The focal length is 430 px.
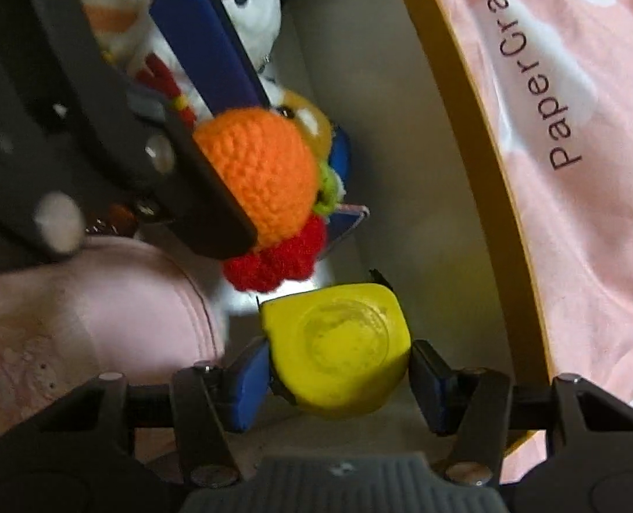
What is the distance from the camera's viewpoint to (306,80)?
22.4 centimetres

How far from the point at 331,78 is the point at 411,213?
0.084 m

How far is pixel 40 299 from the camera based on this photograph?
0.420ft

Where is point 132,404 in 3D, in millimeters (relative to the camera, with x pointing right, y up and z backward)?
(-41, -33, -87)

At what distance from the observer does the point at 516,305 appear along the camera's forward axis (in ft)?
0.414

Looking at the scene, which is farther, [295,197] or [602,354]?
[602,354]

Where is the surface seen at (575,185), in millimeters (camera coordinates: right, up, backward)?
(177, 48, -259)

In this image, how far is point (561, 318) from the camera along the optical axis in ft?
0.772

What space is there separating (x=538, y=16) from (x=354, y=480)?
0.348 metres

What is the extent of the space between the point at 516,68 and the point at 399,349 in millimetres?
240

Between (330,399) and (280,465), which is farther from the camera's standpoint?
(330,399)

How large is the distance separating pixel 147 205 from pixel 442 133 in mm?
103

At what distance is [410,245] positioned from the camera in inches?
6.82

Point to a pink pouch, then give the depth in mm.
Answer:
[60,320], 129 mm

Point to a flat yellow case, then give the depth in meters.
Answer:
(336, 349), 0.135 meters

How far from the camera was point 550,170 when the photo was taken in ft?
0.886

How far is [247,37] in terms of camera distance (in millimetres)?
162

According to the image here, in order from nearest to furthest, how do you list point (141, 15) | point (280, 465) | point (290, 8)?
1. point (280, 465)
2. point (141, 15)
3. point (290, 8)

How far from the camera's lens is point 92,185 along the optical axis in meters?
0.059

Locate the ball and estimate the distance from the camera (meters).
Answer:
[263, 175], 0.110 meters
